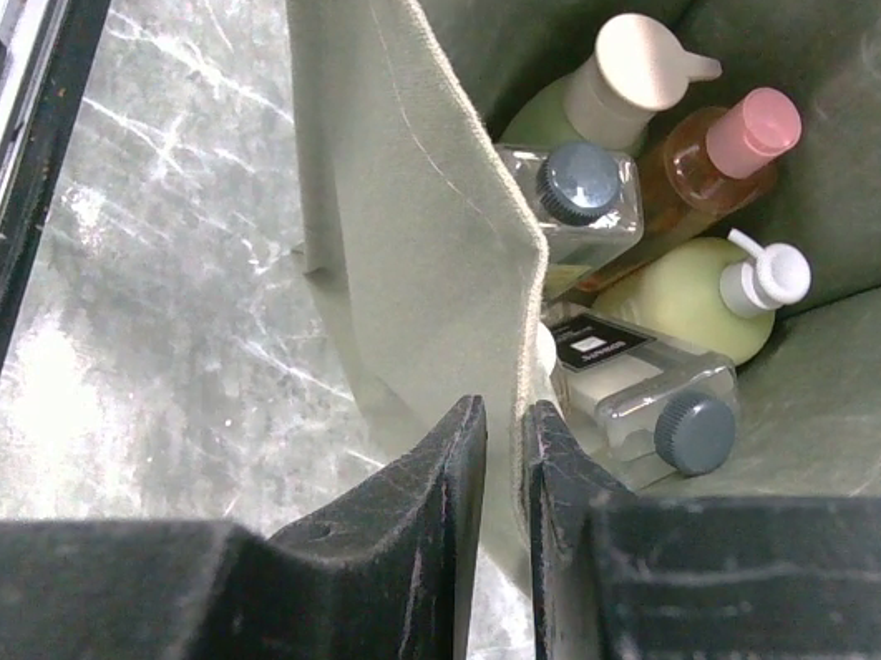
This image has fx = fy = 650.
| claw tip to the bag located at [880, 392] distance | 20.0 centimeters. |
